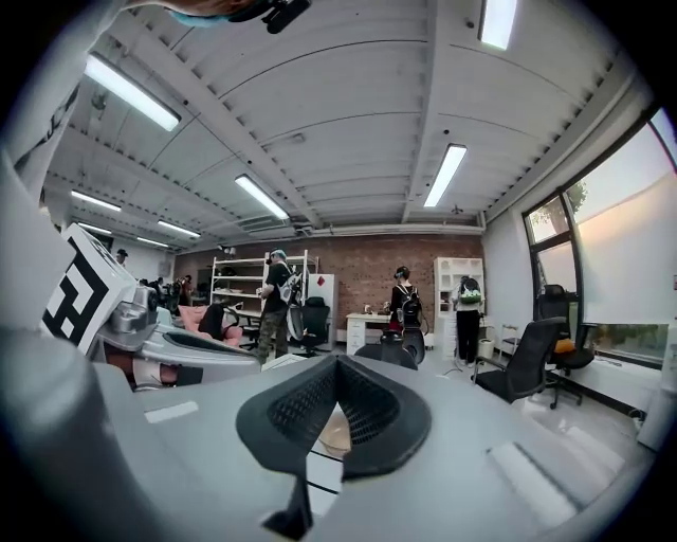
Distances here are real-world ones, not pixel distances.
**How far from the spot at pixel (189, 295) is the spot at pixel (235, 162)?**
4.27m.

**In the actual world, the spot at pixel (325, 188) is how far from the spot at pixel (361, 156)?**
0.95m.

**Seen from the camera, which is farther off, the spot at pixel (361, 156) or the spot at pixel (386, 241)?**
The spot at pixel (386, 241).

**Which object, the spot at pixel (325, 188) or the spot at pixel (387, 177), has more distance to the camera?**
The spot at pixel (325, 188).

**Along the viewing direction, how far away is the spot at pixel (189, 295)?**
3.79m.

